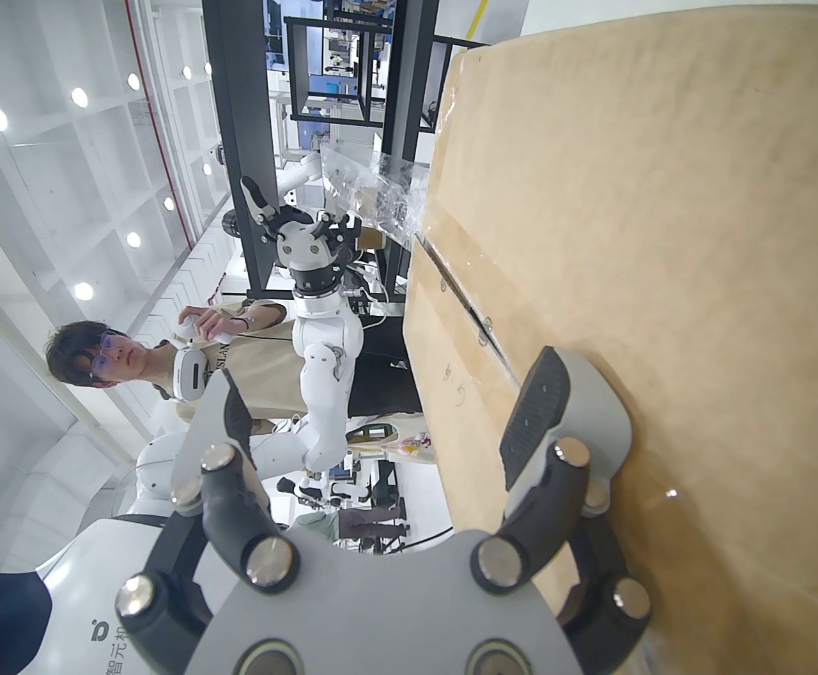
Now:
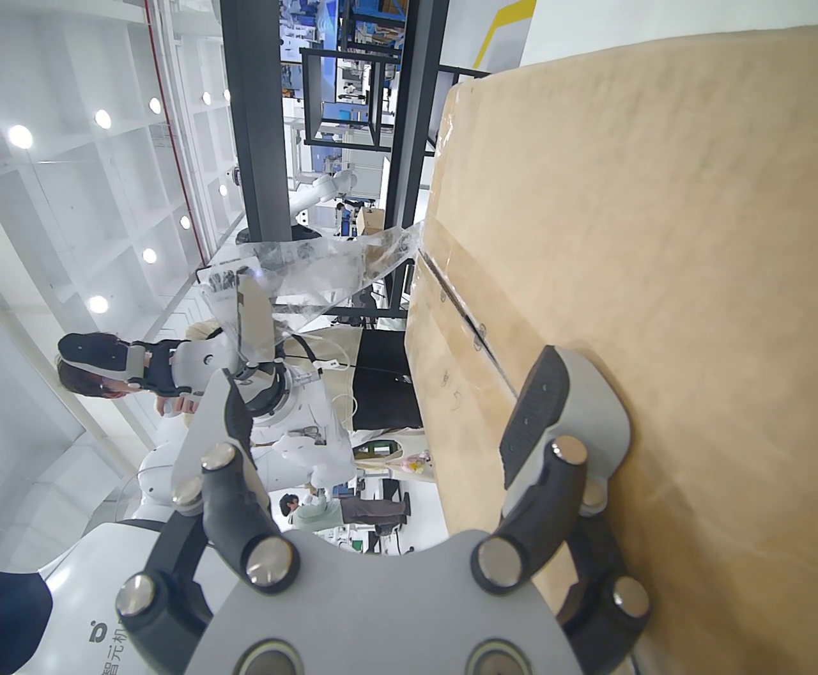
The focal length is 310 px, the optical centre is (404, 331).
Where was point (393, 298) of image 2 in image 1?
[387, 282]
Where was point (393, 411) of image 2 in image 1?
[390, 398]
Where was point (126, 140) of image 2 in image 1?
[105, 119]
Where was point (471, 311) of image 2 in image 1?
[476, 303]
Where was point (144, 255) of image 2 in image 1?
[128, 239]
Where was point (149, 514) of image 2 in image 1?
[147, 509]
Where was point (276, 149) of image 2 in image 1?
[261, 126]
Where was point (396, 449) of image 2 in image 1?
[391, 432]
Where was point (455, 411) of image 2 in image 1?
[461, 409]
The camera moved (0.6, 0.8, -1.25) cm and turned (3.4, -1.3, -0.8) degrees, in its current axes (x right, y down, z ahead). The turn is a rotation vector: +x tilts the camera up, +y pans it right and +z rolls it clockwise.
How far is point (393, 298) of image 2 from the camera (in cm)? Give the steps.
In image 1: (387, 282)
Lens distortion: small
With the camera's turn undone = (387, 282) rotated by (-3.4, 1.3, 0.8) degrees = (395, 301)
Disparity in y = 301 − 298 = 3 px, too small to triangulate
Depth ≈ 80.4 cm
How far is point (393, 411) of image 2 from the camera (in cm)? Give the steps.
In image 1: (390, 398)
Lens distortion: small
With the camera's turn undone = (390, 398) rotated by (-3.4, 1.3, 0.8) degrees = (396, 417)
Disparity in y = 417 − 411 = 6 px, too small to triangulate
Depth ≈ 90.2 cm
